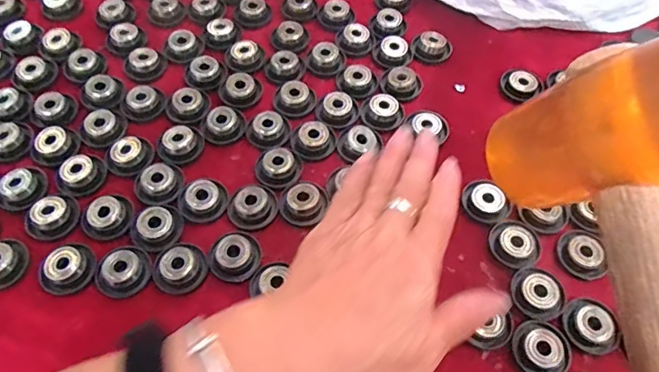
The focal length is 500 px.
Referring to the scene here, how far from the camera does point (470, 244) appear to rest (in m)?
0.33

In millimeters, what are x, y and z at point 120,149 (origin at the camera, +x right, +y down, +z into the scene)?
(-147, -26, 349)

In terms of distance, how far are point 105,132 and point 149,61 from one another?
0.240 feet

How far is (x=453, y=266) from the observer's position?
1.054 feet

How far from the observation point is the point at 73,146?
35.7 cm

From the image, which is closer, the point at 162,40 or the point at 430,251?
the point at 430,251

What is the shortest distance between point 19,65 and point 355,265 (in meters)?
0.32

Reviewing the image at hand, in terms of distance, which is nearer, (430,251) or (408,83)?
(430,251)

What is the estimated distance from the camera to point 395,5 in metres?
0.44

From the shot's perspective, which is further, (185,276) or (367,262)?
(185,276)

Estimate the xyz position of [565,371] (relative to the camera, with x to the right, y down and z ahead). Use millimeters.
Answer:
(135, 106, 283)

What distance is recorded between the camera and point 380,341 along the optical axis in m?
0.23

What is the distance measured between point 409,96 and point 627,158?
8.64 inches

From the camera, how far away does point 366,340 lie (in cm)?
22.5

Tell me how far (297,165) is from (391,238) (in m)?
0.12

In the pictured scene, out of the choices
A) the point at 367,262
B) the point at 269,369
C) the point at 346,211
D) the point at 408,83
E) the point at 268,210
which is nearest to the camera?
the point at 269,369

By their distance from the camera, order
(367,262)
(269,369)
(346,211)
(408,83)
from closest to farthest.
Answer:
(269,369), (367,262), (346,211), (408,83)

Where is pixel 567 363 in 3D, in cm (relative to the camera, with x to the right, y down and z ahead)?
(13.6, 10.2, 28.4)

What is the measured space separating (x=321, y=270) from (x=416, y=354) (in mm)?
59

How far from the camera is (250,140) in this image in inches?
14.56

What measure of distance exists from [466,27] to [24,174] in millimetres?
367

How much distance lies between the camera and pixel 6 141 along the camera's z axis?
0.35 meters

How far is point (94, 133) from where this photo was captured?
1.172 ft
